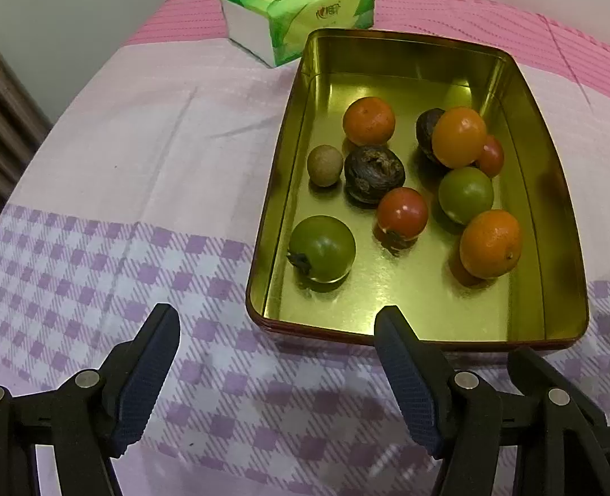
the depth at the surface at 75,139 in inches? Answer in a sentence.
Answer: Looking through the camera, the surface at 75,139 is about 10.7 inches away.
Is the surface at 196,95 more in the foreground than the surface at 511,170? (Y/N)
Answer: N
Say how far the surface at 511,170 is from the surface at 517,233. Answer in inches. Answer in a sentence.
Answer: From the surface at 511,170 to the surface at 517,233 it is 3.4 inches.
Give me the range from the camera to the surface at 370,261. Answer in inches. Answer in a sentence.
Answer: The camera is separated from the surface at 370,261 by 8.1 inches.
